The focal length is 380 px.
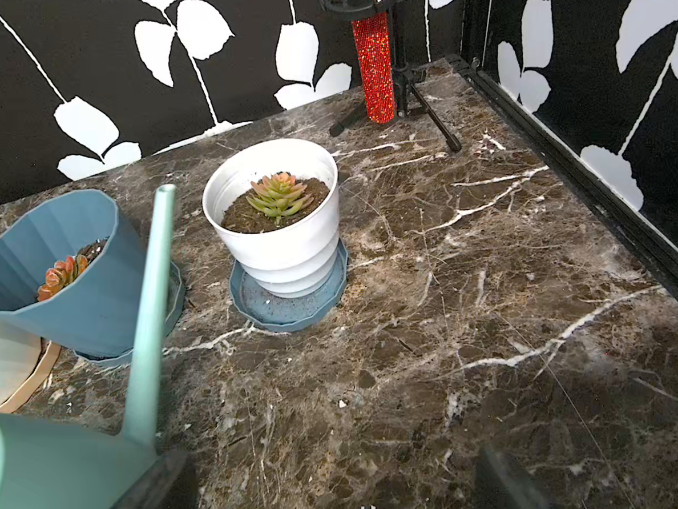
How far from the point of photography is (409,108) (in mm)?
573

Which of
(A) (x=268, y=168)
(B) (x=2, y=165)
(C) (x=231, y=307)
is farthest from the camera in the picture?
(B) (x=2, y=165)

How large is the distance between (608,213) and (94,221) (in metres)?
0.577

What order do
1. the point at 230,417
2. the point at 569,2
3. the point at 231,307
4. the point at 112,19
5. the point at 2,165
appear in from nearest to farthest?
the point at 230,417 < the point at 231,307 < the point at 569,2 < the point at 112,19 < the point at 2,165

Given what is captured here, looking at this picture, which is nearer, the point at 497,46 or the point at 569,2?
the point at 569,2

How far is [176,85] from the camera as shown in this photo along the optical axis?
2.002 ft

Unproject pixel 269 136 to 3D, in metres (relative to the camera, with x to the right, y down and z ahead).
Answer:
(-0.114, -0.178, 0.617)

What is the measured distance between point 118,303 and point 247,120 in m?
0.420

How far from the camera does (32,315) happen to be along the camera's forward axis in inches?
12.37

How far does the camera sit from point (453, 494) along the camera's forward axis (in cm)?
30.2

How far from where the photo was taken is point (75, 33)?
1.709ft

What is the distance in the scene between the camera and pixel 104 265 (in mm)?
335

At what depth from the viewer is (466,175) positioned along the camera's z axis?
0.492m

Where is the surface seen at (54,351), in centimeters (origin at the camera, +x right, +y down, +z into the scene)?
(-32.1, 10.1, 42.6)

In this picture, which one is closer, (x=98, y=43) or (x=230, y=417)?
(x=230, y=417)

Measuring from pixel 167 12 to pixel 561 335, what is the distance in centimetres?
62.1

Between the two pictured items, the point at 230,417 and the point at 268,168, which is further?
the point at 268,168

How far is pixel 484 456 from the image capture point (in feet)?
0.302

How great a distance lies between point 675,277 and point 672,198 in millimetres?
97

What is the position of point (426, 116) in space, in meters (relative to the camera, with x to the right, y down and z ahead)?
(0.130, -0.193, 0.577)

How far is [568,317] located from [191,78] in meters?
0.604

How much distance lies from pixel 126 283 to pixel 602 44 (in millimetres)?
581

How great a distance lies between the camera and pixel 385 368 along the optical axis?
0.366 meters
